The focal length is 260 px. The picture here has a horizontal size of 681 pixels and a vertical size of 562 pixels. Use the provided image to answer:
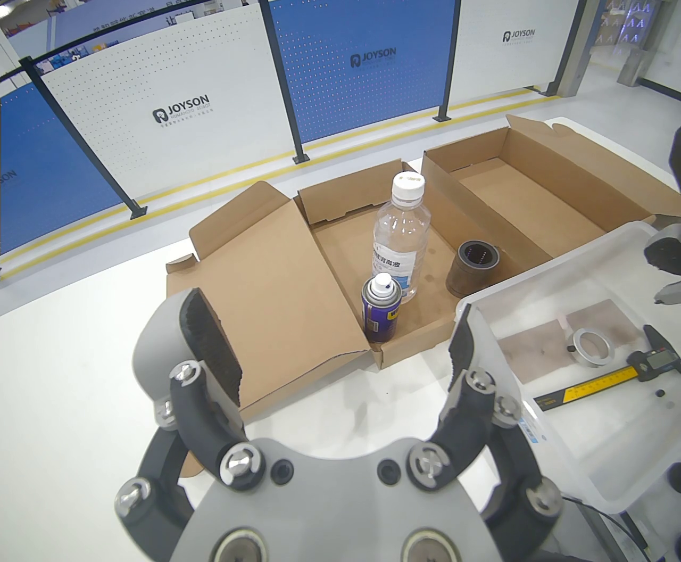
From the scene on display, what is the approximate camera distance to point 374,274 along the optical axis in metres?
0.334

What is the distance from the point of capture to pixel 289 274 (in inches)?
14.23

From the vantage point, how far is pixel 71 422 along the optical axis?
328mm

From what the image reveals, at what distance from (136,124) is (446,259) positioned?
7.689ft

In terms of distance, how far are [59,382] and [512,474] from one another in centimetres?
57.5

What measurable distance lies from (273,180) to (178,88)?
0.861 metres

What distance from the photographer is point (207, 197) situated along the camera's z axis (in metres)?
2.062

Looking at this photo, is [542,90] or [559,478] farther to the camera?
[542,90]

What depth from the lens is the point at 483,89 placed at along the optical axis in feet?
7.707

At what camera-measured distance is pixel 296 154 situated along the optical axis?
2.253m

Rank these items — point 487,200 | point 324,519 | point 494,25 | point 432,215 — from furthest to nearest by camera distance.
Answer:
1. point 494,25
2. point 487,200
3. point 432,215
4. point 324,519

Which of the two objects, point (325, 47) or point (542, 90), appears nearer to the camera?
point (325, 47)

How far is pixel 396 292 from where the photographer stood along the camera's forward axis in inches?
10.66

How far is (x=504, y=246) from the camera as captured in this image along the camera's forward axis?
0.383 metres

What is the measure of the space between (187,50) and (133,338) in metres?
2.069

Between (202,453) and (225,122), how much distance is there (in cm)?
241.1

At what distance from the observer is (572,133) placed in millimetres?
581

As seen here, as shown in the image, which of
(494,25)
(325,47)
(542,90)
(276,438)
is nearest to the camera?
(276,438)

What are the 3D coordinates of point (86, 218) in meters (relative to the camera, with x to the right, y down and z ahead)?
(-2.101, -0.621, 2.023)

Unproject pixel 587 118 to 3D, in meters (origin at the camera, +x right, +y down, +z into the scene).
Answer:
(2.341, -1.615, 2.122)

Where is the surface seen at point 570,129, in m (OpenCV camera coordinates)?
(0.595, -0.412, 0.589)

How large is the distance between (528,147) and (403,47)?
2166 millimetres

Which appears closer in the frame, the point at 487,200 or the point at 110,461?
the point at 110,461
